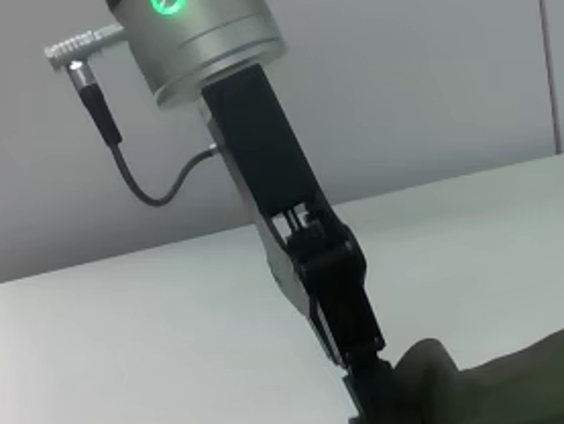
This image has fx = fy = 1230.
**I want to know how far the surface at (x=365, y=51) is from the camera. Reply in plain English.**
The surface at (x=365, y=51) has a depth from the camera of 82.7 centimeters.

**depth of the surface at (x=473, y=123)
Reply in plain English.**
Along the camera's viewing axis, the surface at (x=473, y=123) is 85.0 centimeters out.

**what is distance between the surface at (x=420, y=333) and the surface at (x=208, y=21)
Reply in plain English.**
The Euclidean distance from the surface at (x=420, y=333) to the surface at (x=208, y=21) measures 21.5 centimeters.

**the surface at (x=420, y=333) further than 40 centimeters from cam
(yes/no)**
Yes

